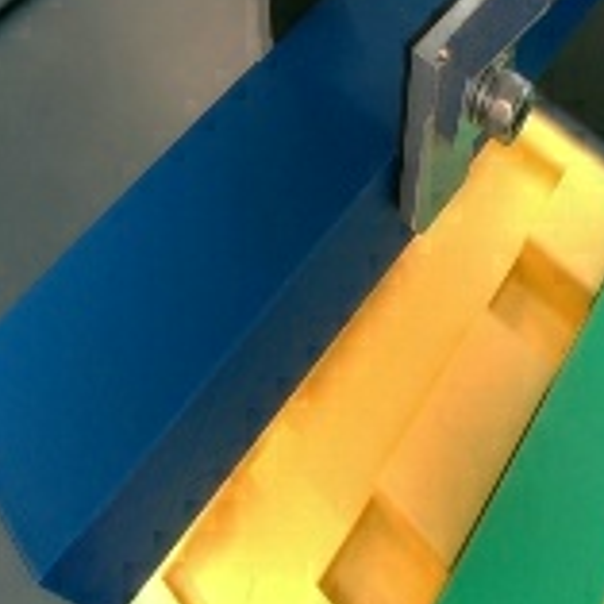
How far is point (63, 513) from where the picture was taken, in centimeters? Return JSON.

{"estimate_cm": 10.9}

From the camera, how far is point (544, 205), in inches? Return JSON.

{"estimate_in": 10.0}

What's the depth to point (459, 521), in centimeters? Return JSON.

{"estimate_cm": 21.1}

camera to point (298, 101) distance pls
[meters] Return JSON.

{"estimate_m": 0.140}

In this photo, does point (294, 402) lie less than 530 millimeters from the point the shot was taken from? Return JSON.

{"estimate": true}

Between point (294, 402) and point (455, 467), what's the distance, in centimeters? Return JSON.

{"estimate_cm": 6.4}

